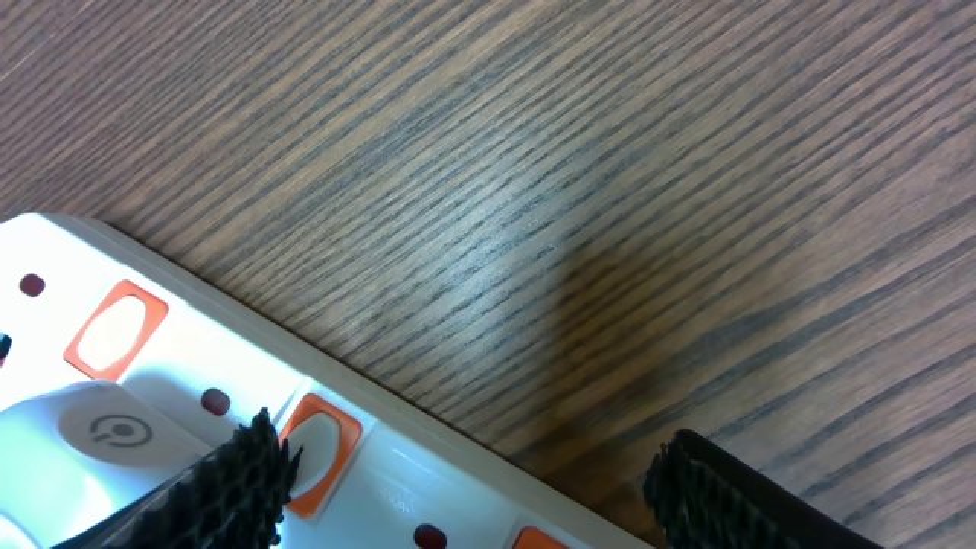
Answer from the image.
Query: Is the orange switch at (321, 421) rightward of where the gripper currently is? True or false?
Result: False
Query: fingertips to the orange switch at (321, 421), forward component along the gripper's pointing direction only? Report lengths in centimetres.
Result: Roughly 1.0 cm.
